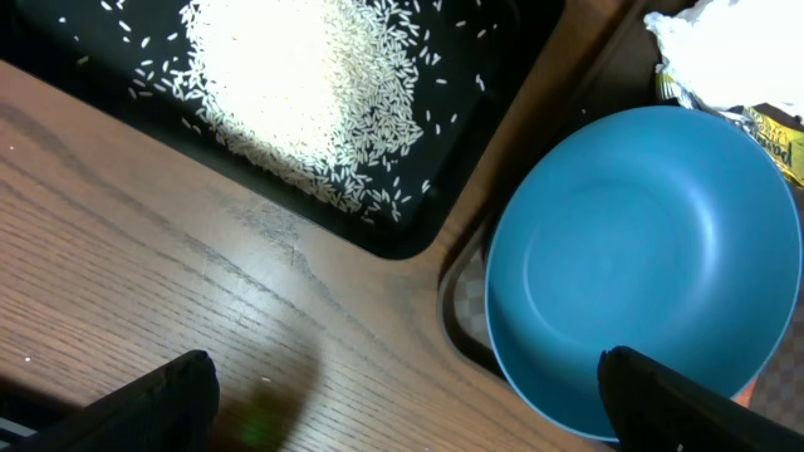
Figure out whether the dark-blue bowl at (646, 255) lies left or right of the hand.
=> Right
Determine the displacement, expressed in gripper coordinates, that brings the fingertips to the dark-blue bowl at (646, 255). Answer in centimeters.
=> Right 16.9 centimeters, down 7.1 centimeters, forward 17.5 centimeters
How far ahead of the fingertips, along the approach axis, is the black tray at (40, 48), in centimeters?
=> 16.8 centimeters
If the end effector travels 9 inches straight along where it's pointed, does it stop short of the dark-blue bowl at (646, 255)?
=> No
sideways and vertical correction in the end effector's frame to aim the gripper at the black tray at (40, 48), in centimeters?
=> Left 19.7 centimeters, up 6.3 centimeters
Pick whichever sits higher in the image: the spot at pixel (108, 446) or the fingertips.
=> The fingertips
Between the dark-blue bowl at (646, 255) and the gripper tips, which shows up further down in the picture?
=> The gripper tips
